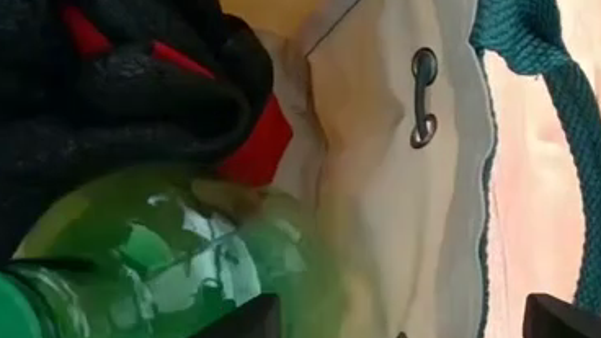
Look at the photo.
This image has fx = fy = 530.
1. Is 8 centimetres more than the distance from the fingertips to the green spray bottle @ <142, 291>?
Yes
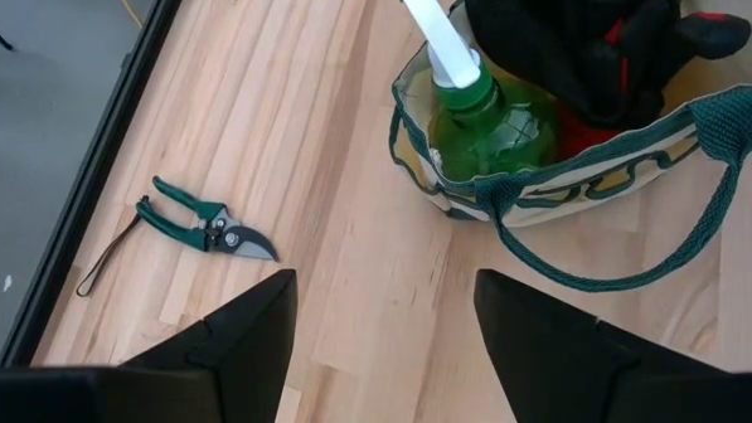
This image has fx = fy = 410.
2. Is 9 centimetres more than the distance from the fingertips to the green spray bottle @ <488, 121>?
No
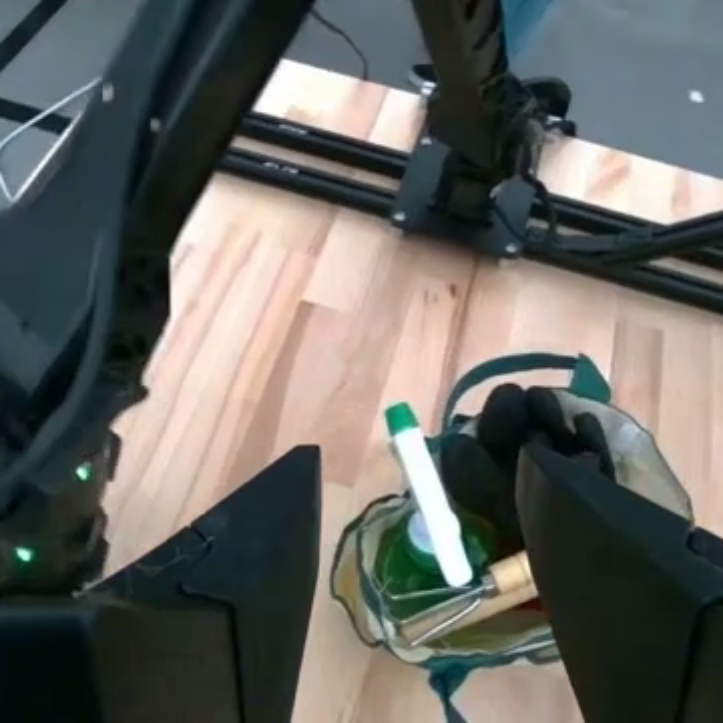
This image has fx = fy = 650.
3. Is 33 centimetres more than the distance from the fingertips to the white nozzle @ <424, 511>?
Yes
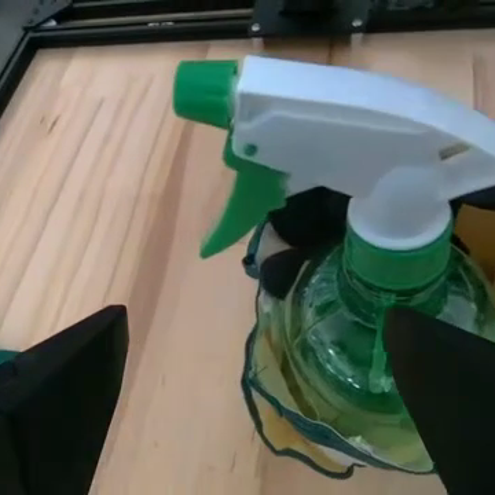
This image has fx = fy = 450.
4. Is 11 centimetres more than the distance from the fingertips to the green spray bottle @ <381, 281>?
Yes
